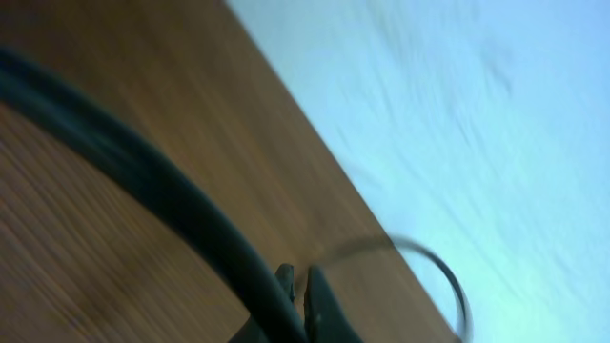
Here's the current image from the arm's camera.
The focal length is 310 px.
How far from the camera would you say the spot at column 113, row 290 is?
It's 0.188 m away.
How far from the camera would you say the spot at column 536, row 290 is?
It's 0.294 m away.
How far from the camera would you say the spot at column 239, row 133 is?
It's 0.276 m away.
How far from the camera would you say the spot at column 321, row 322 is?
It's 0.061 m away.
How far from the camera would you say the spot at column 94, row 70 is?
It's 0.217 m away.
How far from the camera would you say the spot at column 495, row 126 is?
It's 0.234 m away.
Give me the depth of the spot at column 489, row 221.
Estimated at 0.281 m.
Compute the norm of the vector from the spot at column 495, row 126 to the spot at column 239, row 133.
I'd say 0.208 m.
